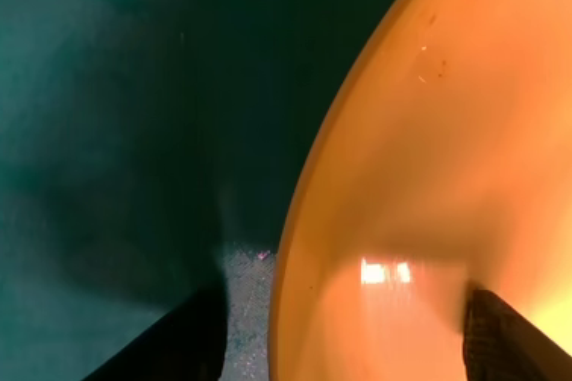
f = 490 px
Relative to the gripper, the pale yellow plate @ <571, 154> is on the right.
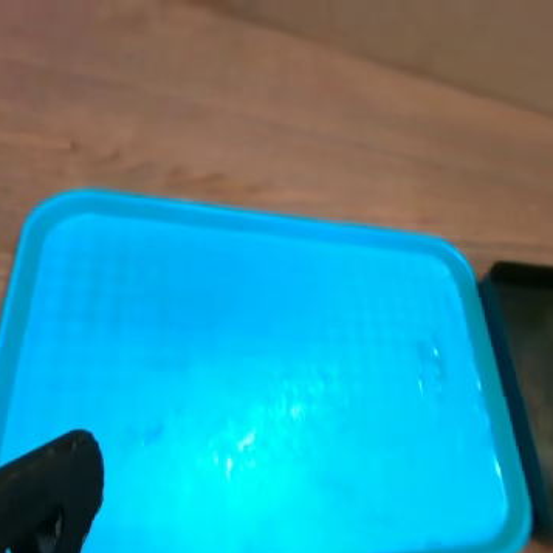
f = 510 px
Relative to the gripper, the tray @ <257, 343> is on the left.
